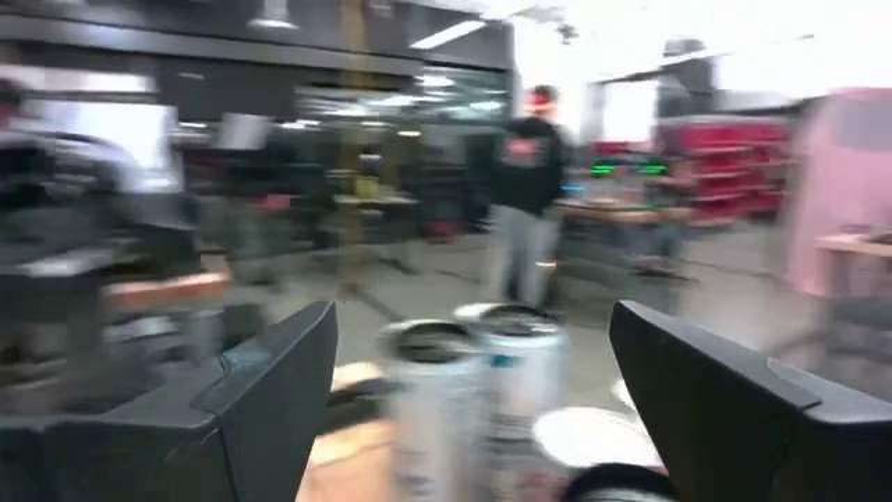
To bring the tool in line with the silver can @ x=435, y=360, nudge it left.
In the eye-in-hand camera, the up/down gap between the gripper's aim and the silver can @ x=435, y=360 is 8.2 cm down.
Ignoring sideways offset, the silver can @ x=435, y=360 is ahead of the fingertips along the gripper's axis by 10.3 cm.
